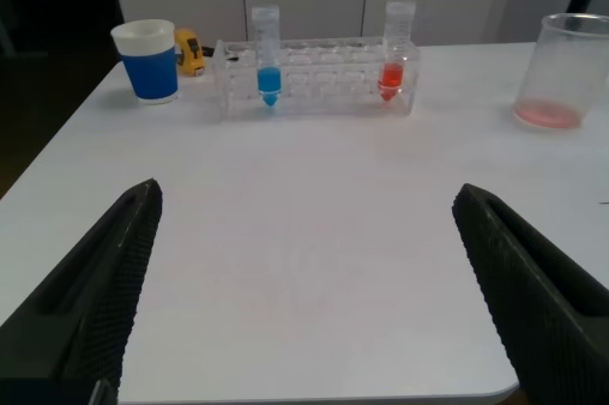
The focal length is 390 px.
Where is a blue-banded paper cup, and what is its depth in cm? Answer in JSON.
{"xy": [143, 37], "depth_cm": 45.9}
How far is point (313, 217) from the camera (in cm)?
33.3
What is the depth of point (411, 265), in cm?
28.7
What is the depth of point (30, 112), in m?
2.237
